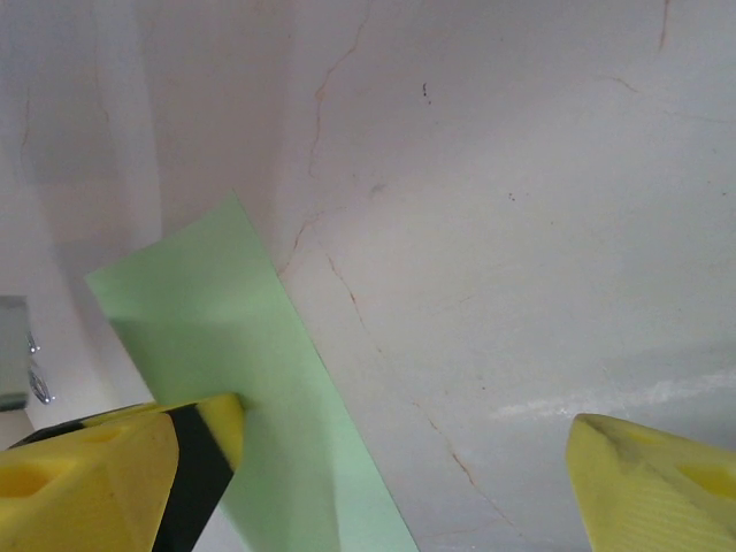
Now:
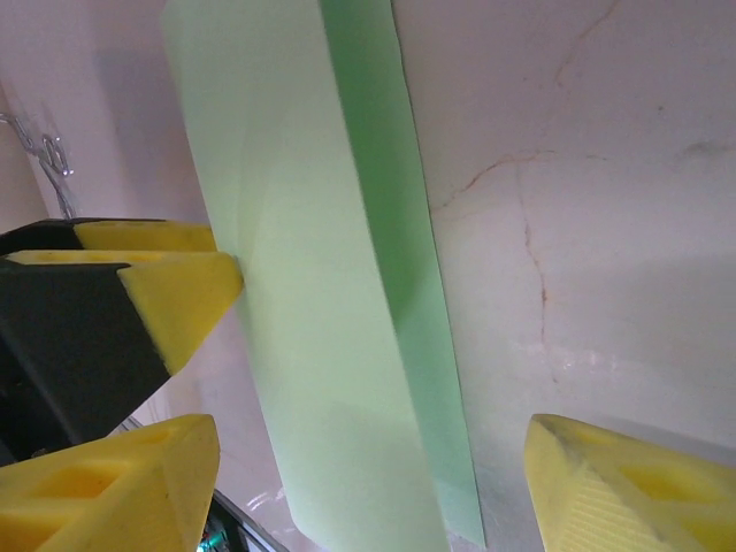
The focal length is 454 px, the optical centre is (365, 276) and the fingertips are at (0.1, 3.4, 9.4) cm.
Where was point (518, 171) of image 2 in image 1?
[313, 228]
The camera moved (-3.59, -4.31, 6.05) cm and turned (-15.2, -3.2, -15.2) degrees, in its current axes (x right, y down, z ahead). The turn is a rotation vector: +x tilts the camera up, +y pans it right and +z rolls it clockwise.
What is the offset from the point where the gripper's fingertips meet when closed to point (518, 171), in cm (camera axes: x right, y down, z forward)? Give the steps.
In image 1: (313, 228)
Lens distortion: small
With the camera's turn undone = (313, 228) rotated by (15.2, 3.2, 15.2) degrees = (368, 92)
Parallax in x = 368 - 518 = -150 px
Pixels from centre = 368 - 365 = 3 px
Depth = (focal length * move right - pixels from centre * move ahead) / parallax = (454 * (-3.59) - 3 * 6.05) / (-150) = (-1629.86 - 18.15) / (-150) = -1648.01 / (-150) = 11.0 cm
Right of the camera = (x - centre x) * depth / focal length = (518 - 365) * 11.0 / 454 = 3.7 cm
Down from the camera = (y - centre y) * depth / focal length = (171 - 276) * 11.0 / 454 = -2.5 cm
Offset = (right, down, depth) - fingertips = (3.7, -2.5, 11.0) - (0.1, 3.4, 9.4) = (3.6, -5.9, 1.6) cm
If I closed now, would that point be between the fingertips? no
